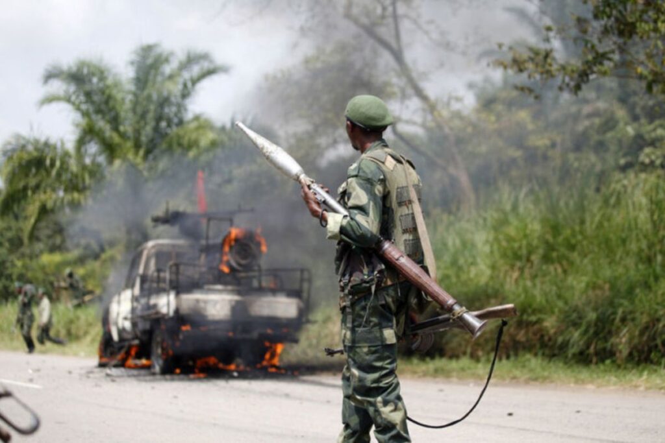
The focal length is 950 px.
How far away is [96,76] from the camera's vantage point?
22828mm

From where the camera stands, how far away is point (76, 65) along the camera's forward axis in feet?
74.2

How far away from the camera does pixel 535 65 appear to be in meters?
11.3

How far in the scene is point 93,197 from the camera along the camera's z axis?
2205cm

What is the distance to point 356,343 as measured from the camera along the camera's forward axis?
4.07 meters

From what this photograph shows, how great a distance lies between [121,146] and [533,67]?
526 inches

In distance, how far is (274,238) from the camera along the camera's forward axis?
1438 centimetres

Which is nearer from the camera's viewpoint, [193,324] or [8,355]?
[193,324]

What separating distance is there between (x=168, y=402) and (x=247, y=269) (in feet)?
10.2

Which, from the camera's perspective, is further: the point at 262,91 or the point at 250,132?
the point at 262,91

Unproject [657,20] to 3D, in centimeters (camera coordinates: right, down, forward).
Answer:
(328, -203, 958)

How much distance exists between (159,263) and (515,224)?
4.89 metres

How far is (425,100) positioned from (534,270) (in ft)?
30.1

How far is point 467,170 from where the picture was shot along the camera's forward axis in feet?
69.4

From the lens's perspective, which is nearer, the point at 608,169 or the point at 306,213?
the point at 306,213

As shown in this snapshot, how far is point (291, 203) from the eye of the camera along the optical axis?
1529cm

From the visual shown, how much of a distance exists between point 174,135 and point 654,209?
44.9ft

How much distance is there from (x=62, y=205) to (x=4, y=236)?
12.7 m

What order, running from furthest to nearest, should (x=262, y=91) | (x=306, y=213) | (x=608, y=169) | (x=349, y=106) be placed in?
(x=262, y=91) → (x=608, y=169) → (x=306, y=213) → (x=349, y=106)

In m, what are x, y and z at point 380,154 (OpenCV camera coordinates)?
(0.21, -0.30, 4.18)

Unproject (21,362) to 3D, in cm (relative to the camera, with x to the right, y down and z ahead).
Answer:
(-521, 237, 1589)

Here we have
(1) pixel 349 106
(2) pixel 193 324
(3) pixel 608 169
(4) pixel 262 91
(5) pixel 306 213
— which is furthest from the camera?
(4) pixel 262 91

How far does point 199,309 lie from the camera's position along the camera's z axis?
11.0m
